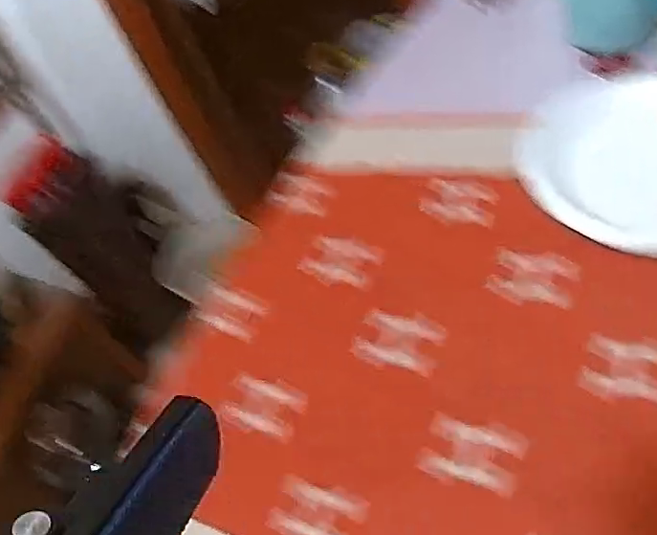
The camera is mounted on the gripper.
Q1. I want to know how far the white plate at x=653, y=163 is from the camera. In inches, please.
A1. Looks like 17 in.

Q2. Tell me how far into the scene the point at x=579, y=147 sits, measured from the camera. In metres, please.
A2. Approximately 0.49 m.

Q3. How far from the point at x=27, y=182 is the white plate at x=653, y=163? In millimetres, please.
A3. Best guess: 1243 mm.

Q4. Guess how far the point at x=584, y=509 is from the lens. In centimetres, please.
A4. I'd estimate 30 cm.

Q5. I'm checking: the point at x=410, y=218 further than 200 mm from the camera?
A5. yes

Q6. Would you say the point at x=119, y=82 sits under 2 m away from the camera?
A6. yes

